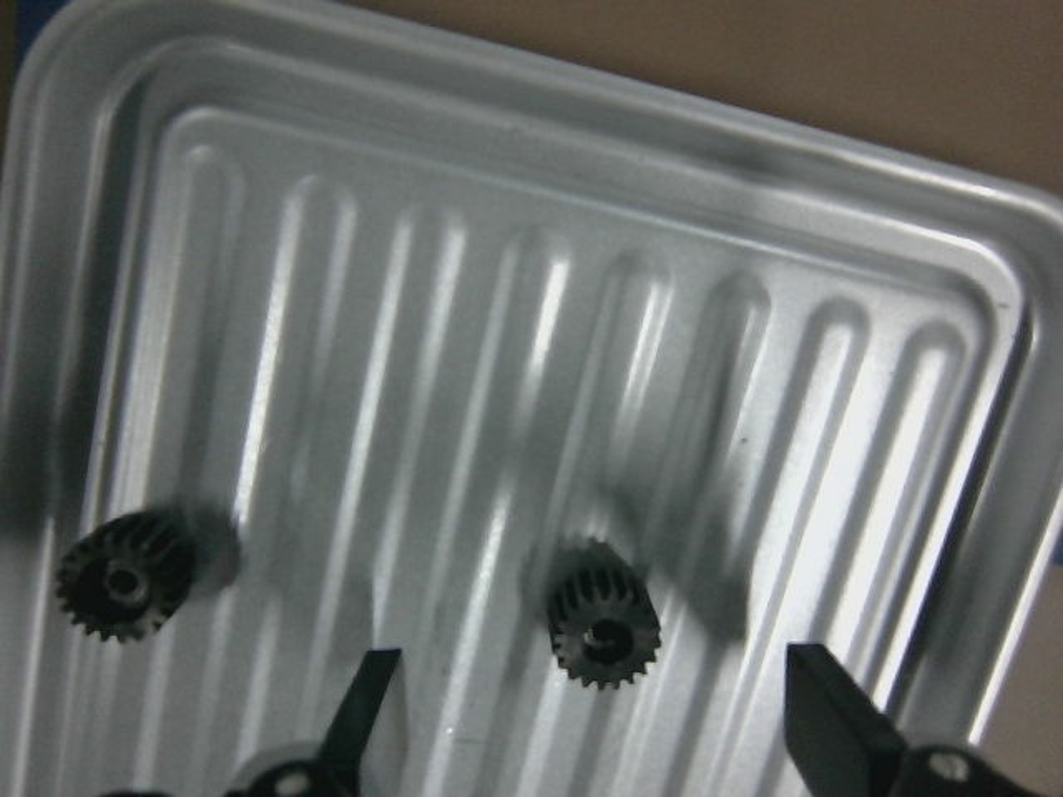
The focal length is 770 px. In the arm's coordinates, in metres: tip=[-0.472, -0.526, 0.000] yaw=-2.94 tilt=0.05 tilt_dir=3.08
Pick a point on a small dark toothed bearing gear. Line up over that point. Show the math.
Small dark toothed bearing gear: at (127, 573)
Going straight down, the gripper lands at: (591, 676)
Gap right in the image: about -0.087 m
Gap up in the image: about 0.029 m
Image right, in the arm's axes = (cos(yaw), sin(yaw)) = (cos(-2.94), sin(-2.94)) = (-0.980, -0.200)
Image up, in the arm's axes = (-sin(yaw), cos(yaw)) = (0.200, -0.980)
Move = gap right * image right + gap up * image up = -0.087 * (-0.980, -0.200) + 0.029 * (0.200, -0.980) = (0.091, -0.011) m
New position = tip + move = (-0.472, -0.526) + (0.091, -0.011) = (-0.381, -0.537) m
Length of the move = sqrt(0.091^2 + (-0.011)^2) = 0.092 m
Already lined up (within 0.02 m)? 0.092 >= 0.02, so no
